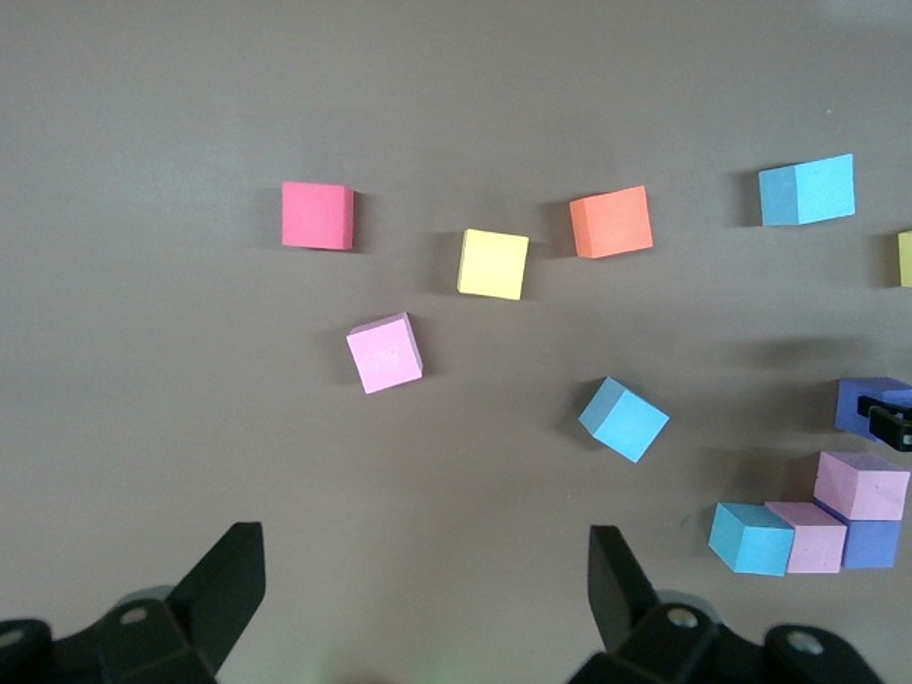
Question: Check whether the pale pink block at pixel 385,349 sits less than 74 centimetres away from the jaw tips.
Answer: Yes

